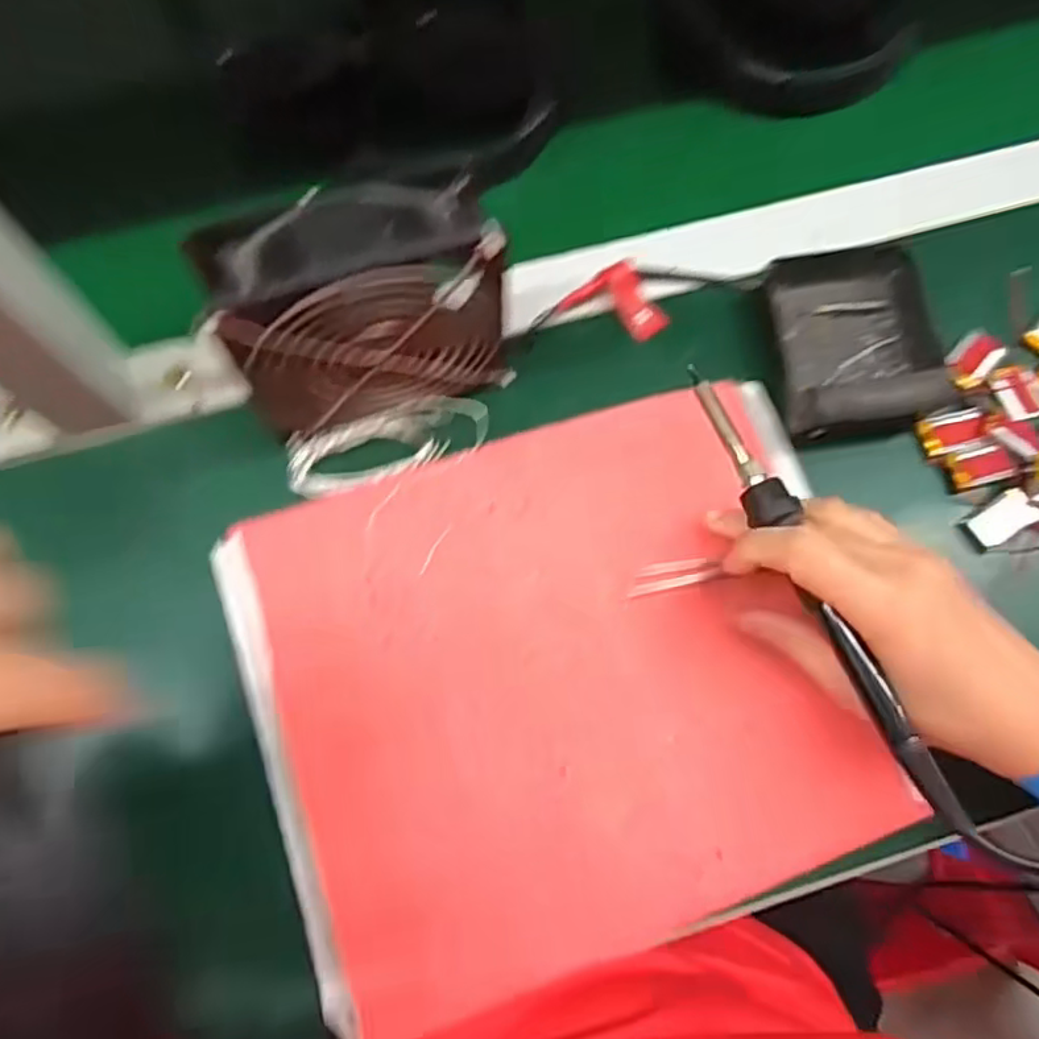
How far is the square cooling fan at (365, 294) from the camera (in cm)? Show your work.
Opposite edges: (213, 332), (504, 256)
True size ≈ 13.4 cm
Size in the image = √((504 - 213)² + (332 - 256)²) = 301 px
Focal length ≈ 770 px
Depth = focal length · true size / size in the image = 770 · 13.4 / 301 = 34.3 cm
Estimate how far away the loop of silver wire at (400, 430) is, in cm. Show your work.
Opposite edges: (286, 473), (487, 412)
True size ≈ 10.3 cm
Size in the image = √((487 - 286)² + (473 - 412)²) = 210 px
Depth = focal length · true size / size in the image = 770 · 10.3 / 210 = 37.8 cm
